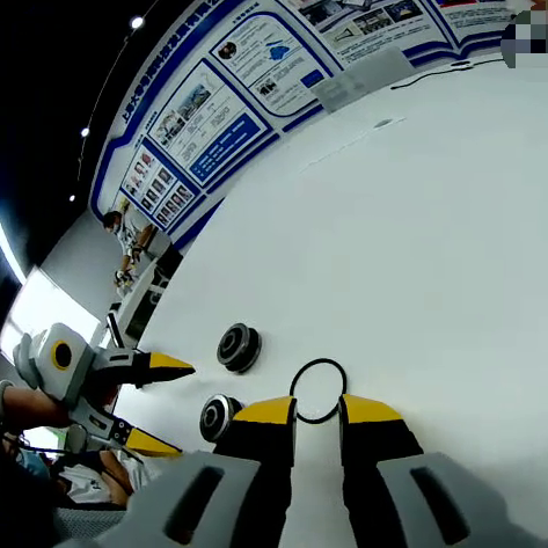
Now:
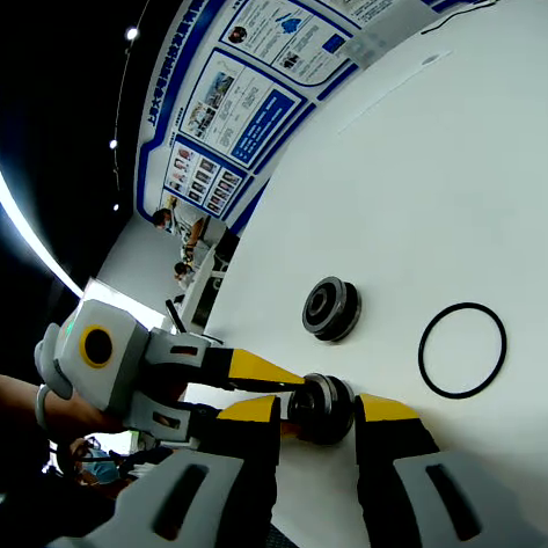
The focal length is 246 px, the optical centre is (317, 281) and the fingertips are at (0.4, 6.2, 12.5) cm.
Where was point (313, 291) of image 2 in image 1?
[227, 332]
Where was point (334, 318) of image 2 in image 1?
[238, 355]
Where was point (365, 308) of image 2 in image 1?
[263, 350]
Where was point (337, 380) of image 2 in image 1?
[236, 401]
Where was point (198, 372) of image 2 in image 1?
[128, 370]
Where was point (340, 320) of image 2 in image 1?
[242, 357]
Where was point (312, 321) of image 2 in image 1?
[223, 355]
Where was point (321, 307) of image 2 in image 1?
[230, 346]
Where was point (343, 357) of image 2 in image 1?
[242, 384]
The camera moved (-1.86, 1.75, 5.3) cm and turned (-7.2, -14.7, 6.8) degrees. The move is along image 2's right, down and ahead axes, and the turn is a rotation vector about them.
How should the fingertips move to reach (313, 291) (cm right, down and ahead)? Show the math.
Same point in image 1: (227, 332)
Lens distortion: too large to triangulate
Depth by eye ~ 17.8 cm
Right of the camera = (x - centre x) * depth / focal length = (313 - 317) * 17.8 / 246 = -0.3 cm
Down from the camera = (y - centre y) * depth / focal length = (291 - 281) * 17.8 / 246 = 0.7 cm
From the fingertips = (right, down, depth) - fingertips = (-0.3, 0.7, 17.8) - (0.4, 6.2, 12.5) = (-0.7, -5.5, 5.3) cm
Between the fingers? no
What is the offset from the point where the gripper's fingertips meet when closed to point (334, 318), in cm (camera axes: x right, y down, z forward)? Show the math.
Same point in image 1: (238, 355)
Lens distortion: too large to triangulate
Depth by eye ~ 14.8 cm
Right of the camera = (x - centre x) * depth / focal length = (334 - 317) * 14.8 / 246 = 1.0 cm
Down from the camera = (y - centre y) * depth / focal length = (318 - 281) * 14.8 / 246 = 2.2 cm
From the fingertips = (right, down, depth) - fingertips = (1.0, 2.2, 14.8) - (0.4, 6.2, 12.5) = (0.6, -4.0, 2.3) cm
Between the fingers? no
